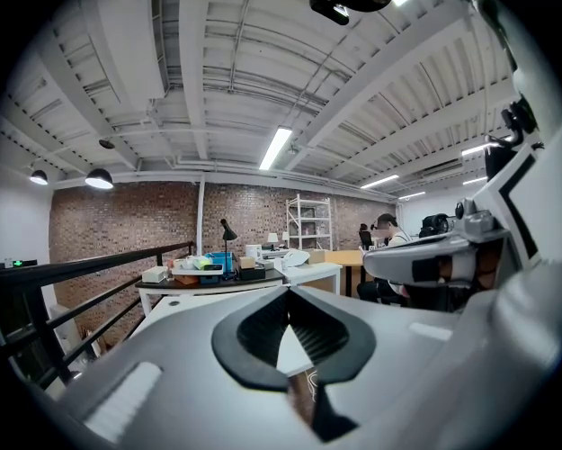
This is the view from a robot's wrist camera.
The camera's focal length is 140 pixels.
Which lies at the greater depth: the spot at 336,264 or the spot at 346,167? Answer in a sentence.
The spot at 346,167 is further.
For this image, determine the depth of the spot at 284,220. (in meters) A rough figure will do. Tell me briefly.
Maybe 3.5 meters.
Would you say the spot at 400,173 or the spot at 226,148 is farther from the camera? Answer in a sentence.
The farther one is the spot at 400,173.
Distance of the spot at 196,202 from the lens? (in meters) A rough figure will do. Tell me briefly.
Somewhere near 2.8 meters.
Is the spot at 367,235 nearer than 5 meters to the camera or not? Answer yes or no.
yes
